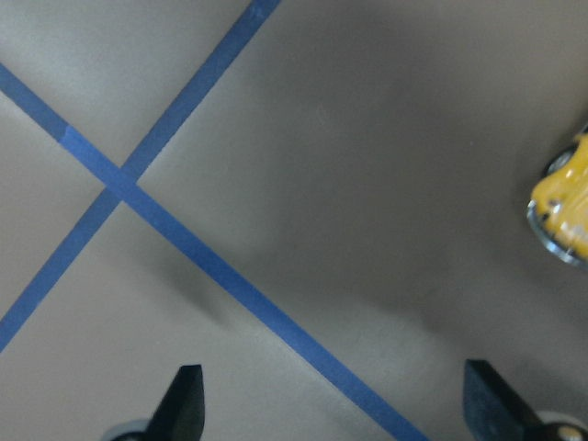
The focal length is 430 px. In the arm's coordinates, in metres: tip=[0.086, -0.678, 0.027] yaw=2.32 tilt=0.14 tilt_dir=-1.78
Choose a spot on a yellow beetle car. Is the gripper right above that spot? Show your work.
Yellow beetle car: at (558, 206)
Spot straight below the gripper: (330, 349)
Offset right in the picture ≈ 0.087 m
Offset up in the picture ≈ 0.061 m
Picture right, in the arm's axes = (cos(yaw), sin(yaw)) = (cos(2.32), sin(2.32)) = (-0.681, 0.732)
Picture up, in the arm's axes = (-sin(yaw), cos(yaw)) = (-0.732, -0.681)
Move = offset right × picture right + offset up × picture up = 0.087 × (-0.681, 0.732) + 0.061 × (-0.732, -0.681) = (-0.104, 0.022) m
Target = tip + move = (0.086, -0.678) + (-0.104, 0.022) = (-0.018, -0.656) m
Length of the move = √((-0.104)² + 0.022²) = 0.106 m
Lined up (within 0.02 m)? 0.106 ≥ 0.02, so no
